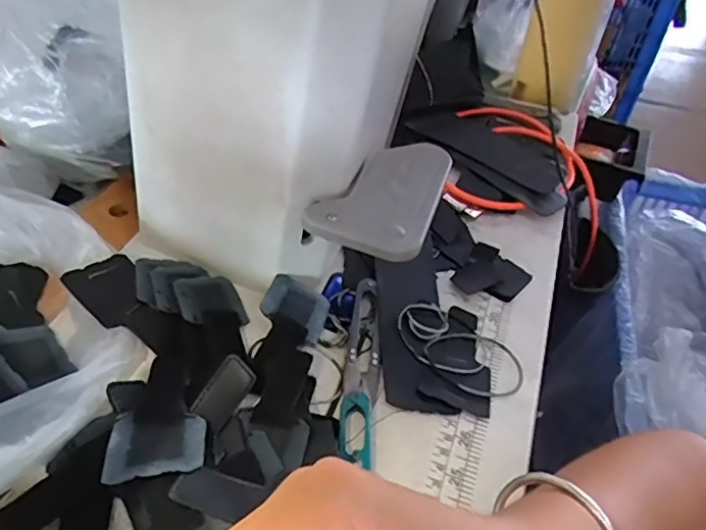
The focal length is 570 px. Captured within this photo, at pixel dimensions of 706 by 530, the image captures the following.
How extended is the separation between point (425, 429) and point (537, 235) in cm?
20.7

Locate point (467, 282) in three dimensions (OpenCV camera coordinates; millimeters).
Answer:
(86, 13, 429)

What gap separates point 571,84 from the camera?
655 mm

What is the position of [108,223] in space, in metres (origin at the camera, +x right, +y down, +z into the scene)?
(-0.179, -0.030, 0.421)

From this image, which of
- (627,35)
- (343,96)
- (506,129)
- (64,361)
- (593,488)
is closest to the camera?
(593,488)

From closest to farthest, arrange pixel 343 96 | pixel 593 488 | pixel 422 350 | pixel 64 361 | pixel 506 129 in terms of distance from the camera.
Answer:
pixel 593 488, pixel 343 96, pixel 64 361, pixel 422 350, pixel 506 129

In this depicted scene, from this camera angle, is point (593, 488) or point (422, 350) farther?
point (422, 350)

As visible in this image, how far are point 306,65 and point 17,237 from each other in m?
0.195

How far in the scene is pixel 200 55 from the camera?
0.285m

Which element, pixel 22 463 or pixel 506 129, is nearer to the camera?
pixel 22 463

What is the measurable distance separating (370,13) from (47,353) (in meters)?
0.252

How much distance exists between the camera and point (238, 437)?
1.030 feet

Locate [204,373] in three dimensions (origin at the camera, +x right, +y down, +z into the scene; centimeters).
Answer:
(-8.8, 6.5, 34.2)

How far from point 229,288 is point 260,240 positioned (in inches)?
1.94

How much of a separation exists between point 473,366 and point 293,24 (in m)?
0.236

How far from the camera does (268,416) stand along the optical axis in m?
0.323

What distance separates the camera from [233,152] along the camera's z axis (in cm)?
32.0

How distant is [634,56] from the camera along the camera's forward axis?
144.7 centimetres

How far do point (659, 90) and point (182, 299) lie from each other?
2104 mm

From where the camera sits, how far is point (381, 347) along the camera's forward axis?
37.9 cm

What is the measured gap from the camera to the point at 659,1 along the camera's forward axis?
129.6 cm

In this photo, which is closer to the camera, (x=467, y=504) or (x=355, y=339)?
(x=467, y=504)

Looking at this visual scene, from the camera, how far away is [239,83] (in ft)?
0.944
